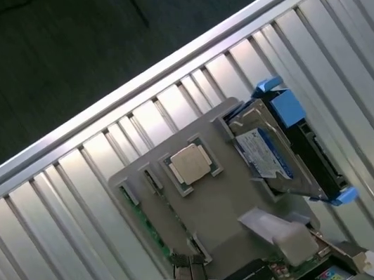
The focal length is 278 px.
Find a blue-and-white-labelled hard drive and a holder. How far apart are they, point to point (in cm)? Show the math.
Blue-and-white-labelled hard drive: at (266, 154), depth ≈ 28.3 cm
Holder: at (232, 200), depth ≈ 37.0 cm
Difference across the image ≈ 6.2 cm
Depth difference = 37.0 - 28.3 = 8.7 cm
Total distance = √(difference across the image² + depth difference²) = √(6.2² + 8.7²) = 10.7 cm
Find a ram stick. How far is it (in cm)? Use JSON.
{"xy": [145, 222], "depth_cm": 35.0}
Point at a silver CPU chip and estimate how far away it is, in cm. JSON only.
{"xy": [190, 164], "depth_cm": 35.6}
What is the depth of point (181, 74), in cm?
38.1
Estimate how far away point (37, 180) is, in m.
0.372
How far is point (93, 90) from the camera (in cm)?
122.4
